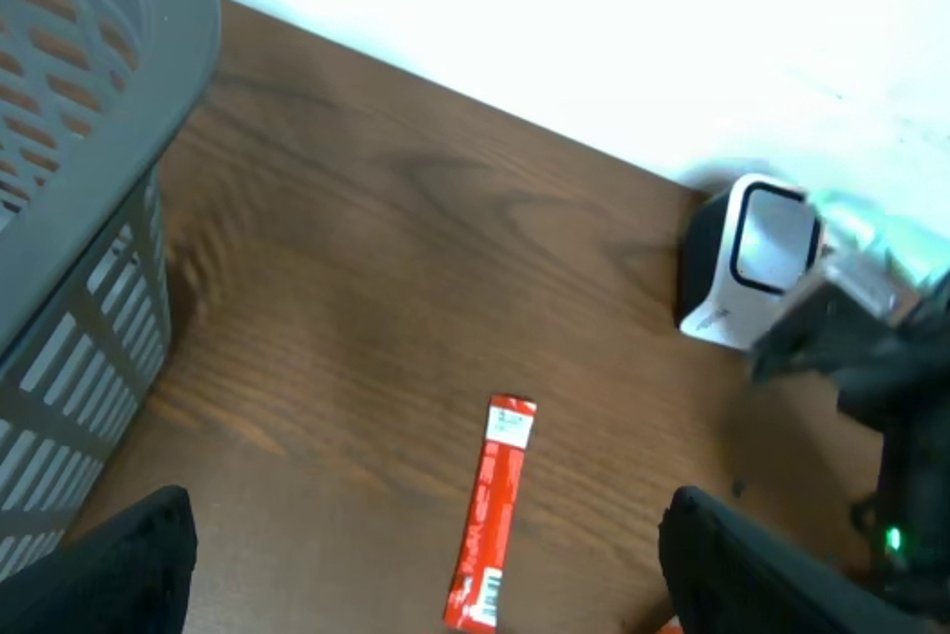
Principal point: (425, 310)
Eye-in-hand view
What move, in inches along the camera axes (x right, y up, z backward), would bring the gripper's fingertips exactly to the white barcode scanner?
(9.9, 3.3, -14.2)
